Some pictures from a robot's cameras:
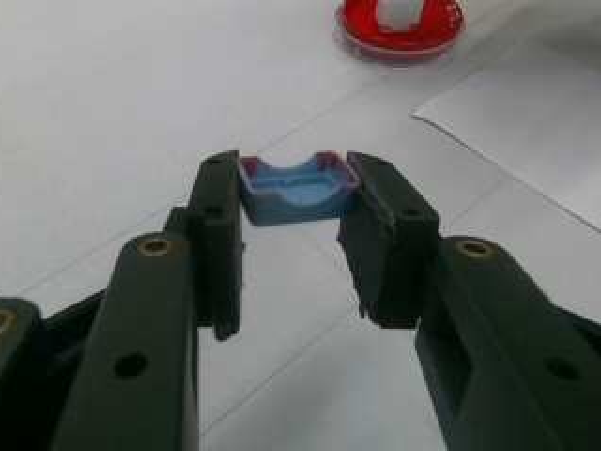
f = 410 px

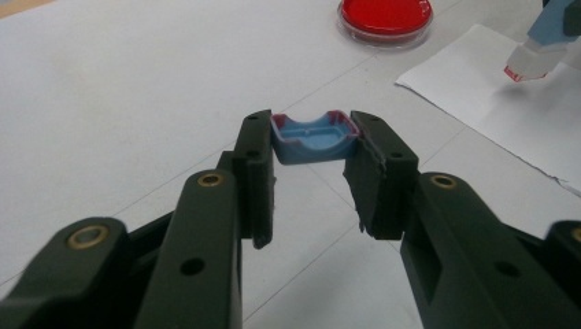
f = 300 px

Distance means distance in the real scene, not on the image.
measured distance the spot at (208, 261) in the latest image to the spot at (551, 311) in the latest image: 56 mm
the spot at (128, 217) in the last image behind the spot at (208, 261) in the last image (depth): 111 mm
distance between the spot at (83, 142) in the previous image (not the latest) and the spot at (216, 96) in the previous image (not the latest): 79 mm
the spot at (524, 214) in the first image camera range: 193 mm
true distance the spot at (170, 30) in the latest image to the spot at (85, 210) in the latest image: 183 mm
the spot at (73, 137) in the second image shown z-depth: 201 mm
